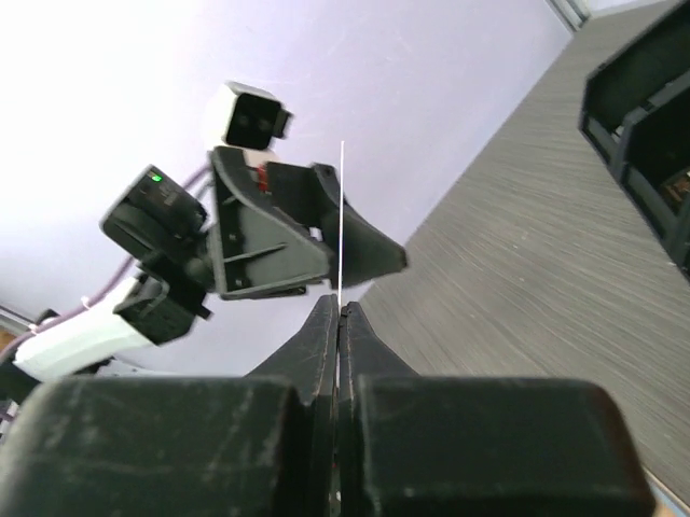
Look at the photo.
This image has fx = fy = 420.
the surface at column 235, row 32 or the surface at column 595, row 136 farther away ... The surface at column 235, row 32
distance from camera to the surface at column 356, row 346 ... 10 centimeters
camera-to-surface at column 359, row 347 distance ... 10 centimeters
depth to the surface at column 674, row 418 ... 29 centimeters
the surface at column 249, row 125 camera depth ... 32 centimeters
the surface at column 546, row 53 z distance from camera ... 74 centimeters
